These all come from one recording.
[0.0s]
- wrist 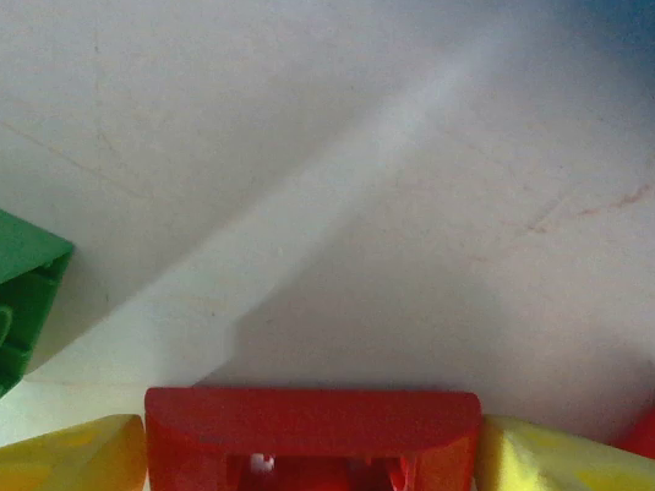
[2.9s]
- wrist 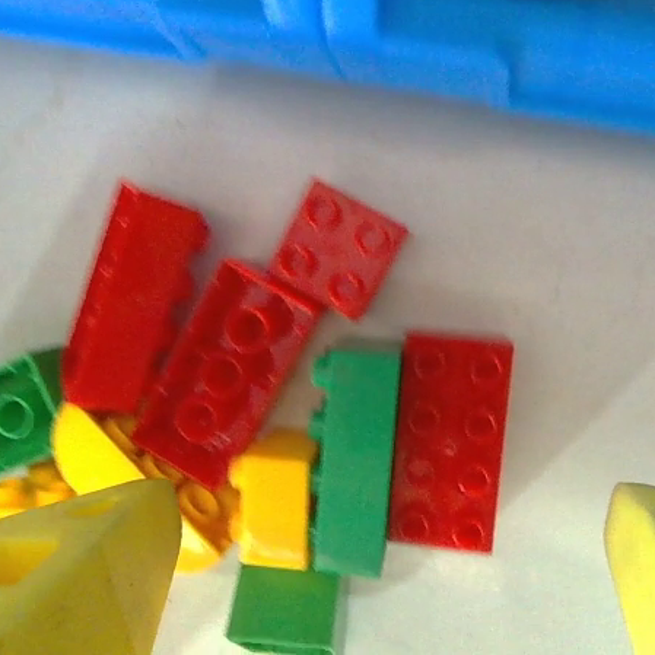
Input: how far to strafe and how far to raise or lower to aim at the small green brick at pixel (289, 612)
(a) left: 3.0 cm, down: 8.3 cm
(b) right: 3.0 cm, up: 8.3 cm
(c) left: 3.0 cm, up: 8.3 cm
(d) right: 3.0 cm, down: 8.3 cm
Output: (a)
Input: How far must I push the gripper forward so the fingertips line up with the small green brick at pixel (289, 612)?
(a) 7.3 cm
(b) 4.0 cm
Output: (b)
